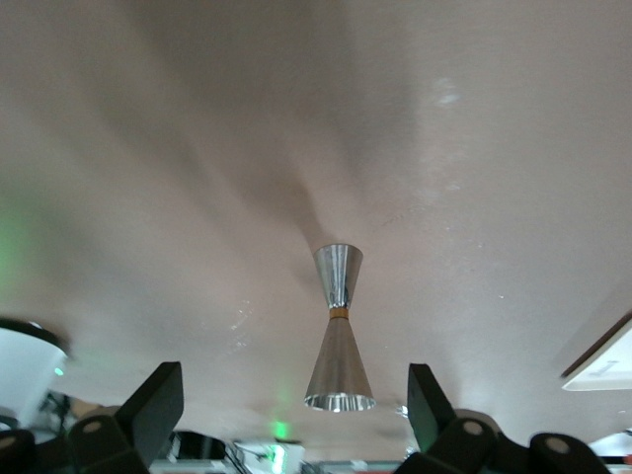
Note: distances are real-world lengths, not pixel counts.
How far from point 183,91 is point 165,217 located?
111 millimetres

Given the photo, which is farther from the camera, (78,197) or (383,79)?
(78,197)

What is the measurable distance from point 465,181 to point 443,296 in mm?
163

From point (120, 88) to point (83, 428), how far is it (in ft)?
0.514

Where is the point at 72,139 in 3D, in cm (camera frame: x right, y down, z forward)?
(-14.0, -5.8, 21.5)

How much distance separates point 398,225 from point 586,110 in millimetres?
129

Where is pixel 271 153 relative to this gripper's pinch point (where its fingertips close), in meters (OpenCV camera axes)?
(-0.018, -0.113, 0.059)

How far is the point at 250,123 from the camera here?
205 mm

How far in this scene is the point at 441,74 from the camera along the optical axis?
180mm

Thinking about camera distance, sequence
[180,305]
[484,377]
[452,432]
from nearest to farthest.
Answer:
[452,432], [180,305], [484,377]

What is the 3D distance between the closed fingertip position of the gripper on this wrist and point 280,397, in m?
0.606

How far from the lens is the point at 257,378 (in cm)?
61.7

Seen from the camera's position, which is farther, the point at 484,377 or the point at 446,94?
the point at 484,377

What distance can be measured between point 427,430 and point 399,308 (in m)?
0.275

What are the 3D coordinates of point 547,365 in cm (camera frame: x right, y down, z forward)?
(32.9, 17.9, 54.7)

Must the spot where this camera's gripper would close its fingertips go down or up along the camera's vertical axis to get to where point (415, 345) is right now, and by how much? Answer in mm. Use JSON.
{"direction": "down", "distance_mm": 68}

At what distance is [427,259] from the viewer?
1.036 ft

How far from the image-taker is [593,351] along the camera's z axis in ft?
1.617

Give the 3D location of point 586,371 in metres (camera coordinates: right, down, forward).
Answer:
(0.392, 0.192, 0.557)

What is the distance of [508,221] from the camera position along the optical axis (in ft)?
0.893

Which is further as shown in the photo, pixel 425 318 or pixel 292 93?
pixel 425 318

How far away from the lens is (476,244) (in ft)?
0.975

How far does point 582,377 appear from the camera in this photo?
0.587 meters

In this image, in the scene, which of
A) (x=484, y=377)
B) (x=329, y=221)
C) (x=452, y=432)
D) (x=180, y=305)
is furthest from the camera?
(x=484, y=377)

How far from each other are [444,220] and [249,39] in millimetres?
177

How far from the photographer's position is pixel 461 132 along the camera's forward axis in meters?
0.209

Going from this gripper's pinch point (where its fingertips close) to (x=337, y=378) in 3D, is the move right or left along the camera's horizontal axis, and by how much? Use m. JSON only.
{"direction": "right", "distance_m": 0.022}
